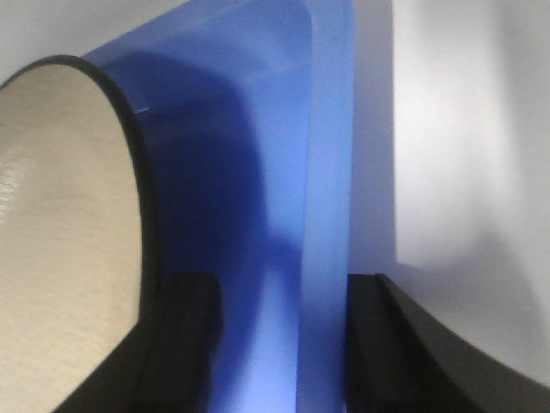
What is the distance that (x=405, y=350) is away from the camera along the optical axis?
3.29 inches

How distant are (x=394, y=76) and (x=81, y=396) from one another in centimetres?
13.7

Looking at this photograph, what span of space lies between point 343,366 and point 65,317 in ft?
0.469

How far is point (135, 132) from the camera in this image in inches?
5.44

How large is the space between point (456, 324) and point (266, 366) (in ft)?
0.219

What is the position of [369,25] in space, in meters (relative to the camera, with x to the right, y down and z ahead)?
(0.037, -0.065, 0.165)

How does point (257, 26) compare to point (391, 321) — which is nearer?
point (391, 321)

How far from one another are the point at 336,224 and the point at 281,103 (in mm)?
77

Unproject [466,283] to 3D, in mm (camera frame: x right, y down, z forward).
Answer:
(58, 27, 129)

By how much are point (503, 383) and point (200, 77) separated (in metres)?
0.152

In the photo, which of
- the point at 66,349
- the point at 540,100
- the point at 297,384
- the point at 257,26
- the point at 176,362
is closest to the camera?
the point at 176,362

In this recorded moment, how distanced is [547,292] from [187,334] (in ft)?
0.328

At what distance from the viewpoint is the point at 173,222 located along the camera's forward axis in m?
0.200

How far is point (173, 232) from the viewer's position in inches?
7.97

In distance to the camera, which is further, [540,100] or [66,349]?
[66,349]

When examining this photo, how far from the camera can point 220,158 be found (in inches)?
7.06

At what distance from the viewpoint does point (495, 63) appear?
0.451 ft

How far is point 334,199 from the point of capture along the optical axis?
107mm

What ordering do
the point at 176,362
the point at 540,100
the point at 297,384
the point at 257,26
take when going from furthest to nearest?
the point at 257,26 > the point at 540,100 > the point at 297,384 > the point at 176,362

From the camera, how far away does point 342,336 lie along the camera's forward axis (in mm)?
97

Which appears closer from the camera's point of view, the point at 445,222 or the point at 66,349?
the point at 445,222

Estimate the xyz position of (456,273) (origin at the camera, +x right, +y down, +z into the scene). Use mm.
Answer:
(56, 25, 131)

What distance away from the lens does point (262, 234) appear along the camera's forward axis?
16.4cm
